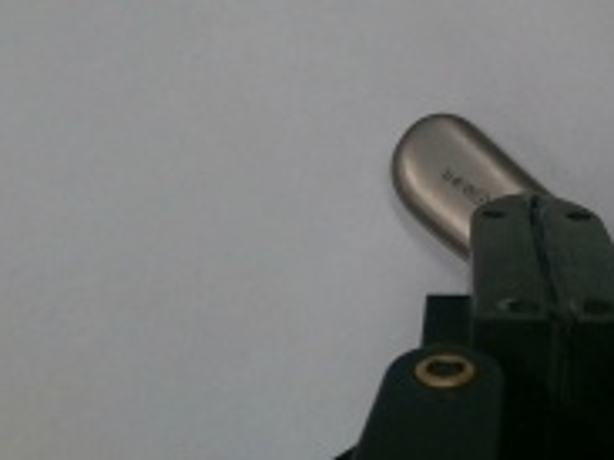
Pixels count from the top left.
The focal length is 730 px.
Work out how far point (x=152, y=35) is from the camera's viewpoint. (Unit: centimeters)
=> The distance from the camera to point (x=152, y=35) comes out to 14.9 cm.
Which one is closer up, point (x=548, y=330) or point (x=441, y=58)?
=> From the camera's viewpoint, the closer of point (x=548, y=330) and point (x=441, y=58) is point (x=548, y=330).
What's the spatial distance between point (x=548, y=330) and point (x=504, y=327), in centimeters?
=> Measured point to point, point (x=548, y=330) and point (x=504, y=327) are 0.4 cm apart.
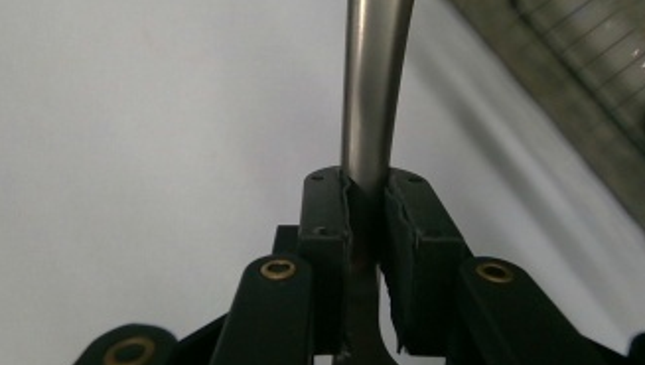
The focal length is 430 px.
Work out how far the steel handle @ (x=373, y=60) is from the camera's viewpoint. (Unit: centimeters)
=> The distance from the camera to the steel handle @ (x=373, y=60) comes out to 7.7 cm.
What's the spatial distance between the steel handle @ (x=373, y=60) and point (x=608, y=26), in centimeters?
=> Measured point to point, the steel handle @ (x=373, y=60) and point (x=608, y=26) are 15.0 cm apart.
